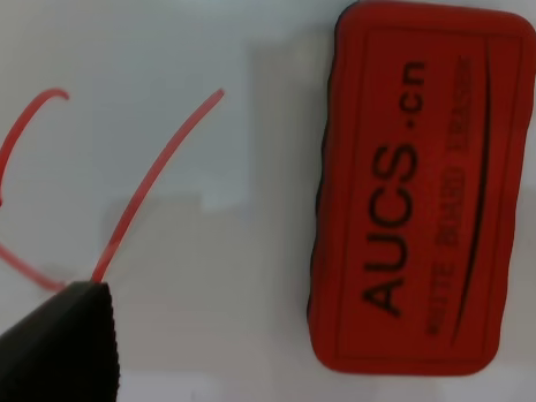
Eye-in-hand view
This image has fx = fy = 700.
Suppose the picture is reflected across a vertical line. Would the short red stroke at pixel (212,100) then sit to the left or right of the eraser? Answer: right
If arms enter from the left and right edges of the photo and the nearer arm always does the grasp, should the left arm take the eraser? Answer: no
